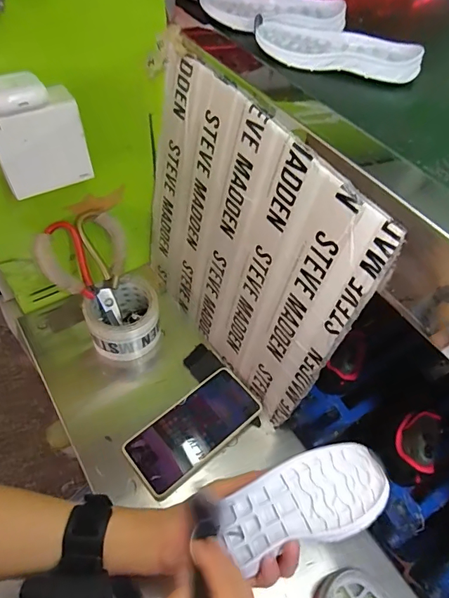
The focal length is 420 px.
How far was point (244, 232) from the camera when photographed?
454 millimetres

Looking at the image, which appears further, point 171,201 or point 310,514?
point 171,201

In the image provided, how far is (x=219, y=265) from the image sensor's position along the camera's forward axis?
51.4cm

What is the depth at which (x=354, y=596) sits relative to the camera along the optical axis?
1.377 ft

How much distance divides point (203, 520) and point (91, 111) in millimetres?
432

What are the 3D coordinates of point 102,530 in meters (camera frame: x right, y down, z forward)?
(-0.108, 0.206, 0.372)

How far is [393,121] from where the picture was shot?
449 mm

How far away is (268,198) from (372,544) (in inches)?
15.62

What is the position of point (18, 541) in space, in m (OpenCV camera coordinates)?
(-0.177, 0.209, 0.362)

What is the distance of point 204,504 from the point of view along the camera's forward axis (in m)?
0.361

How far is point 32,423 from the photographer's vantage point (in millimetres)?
1247

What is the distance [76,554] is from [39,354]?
15.52 inches

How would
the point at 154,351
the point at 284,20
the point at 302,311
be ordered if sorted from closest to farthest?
the point at 302,311 < the point at 284,20 < the point at 154,351

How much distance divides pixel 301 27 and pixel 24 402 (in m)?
1.234

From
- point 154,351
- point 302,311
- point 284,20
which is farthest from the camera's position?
point 154,351

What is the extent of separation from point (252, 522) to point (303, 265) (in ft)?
0.761

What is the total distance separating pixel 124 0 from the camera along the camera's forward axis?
1.211ft

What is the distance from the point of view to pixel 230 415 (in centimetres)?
52.7

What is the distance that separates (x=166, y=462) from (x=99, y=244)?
0.309 m

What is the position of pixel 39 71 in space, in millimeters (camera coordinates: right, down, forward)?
(-178, -219, 408)

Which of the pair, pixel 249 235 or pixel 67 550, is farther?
pixel 249 235

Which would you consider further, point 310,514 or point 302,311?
point 302,311

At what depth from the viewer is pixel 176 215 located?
56.4 cm
